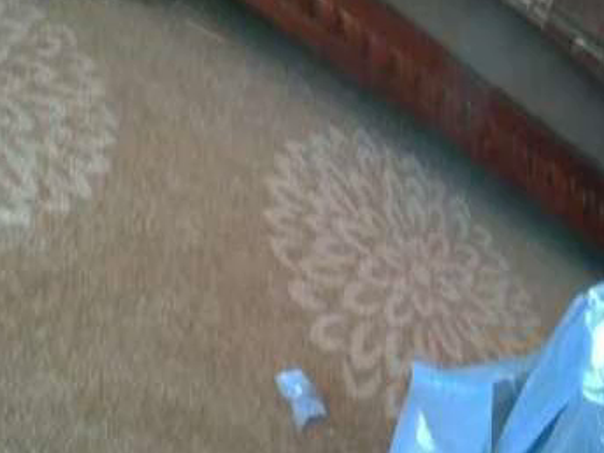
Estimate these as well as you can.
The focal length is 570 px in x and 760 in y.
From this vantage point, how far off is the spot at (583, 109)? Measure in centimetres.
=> roughly 79.6 cm
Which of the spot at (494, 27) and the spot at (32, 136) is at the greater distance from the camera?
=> the spot at (494, 27)
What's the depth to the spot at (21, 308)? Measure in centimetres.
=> roughly 47.4 cm
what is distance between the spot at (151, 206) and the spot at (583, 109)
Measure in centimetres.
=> roughly 59.9 cm
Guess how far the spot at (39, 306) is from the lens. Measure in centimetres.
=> roughly 48.1 cm
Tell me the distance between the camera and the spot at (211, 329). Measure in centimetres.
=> roughly 54.2 cm
